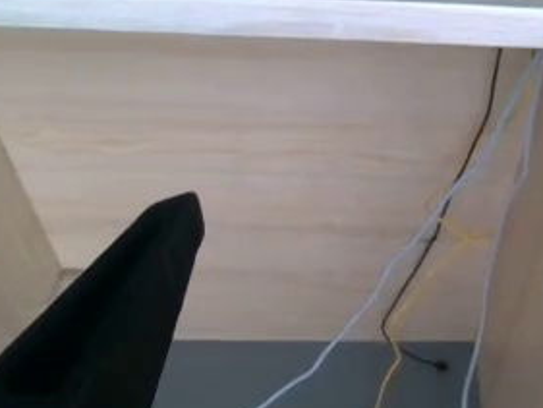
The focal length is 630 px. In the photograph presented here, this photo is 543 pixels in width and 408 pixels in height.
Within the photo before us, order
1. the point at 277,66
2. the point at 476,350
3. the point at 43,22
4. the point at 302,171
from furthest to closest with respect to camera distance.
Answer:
the point at 476,350 > the point at 302,171 > the point at 277,66 > the point at 43,22

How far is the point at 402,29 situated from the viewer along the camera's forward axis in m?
0.283

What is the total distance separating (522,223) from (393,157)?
0.217 m

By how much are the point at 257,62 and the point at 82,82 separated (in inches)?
9.64

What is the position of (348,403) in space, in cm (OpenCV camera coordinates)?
(14.4, 37.9, 118.0)

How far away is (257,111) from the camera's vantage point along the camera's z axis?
3.059 feet

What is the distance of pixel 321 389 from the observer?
1206mm

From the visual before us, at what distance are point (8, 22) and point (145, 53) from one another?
23.72 inches

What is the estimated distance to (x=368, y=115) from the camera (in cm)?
90.7

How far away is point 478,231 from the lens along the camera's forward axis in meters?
1.010

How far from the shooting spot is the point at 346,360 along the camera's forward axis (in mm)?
1238

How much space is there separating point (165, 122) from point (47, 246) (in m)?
0.348

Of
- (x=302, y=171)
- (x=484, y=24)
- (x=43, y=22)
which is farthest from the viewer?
(x=302, y=171)

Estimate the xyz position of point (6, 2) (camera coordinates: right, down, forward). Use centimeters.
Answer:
(-11.0, -8.5, 30.4)

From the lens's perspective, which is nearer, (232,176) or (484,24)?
(484,24)

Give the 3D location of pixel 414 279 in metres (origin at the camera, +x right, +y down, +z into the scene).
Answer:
(0.257, 0.139, 1.123)

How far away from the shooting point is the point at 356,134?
0.931m

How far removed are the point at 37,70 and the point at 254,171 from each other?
1.040 ft

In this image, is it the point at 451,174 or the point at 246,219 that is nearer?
the point at 451,174

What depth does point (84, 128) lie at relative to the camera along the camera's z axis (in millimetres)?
997

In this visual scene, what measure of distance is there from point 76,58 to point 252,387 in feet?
2.171

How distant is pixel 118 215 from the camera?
111.5cm

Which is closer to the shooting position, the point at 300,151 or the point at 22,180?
the point at 300,151
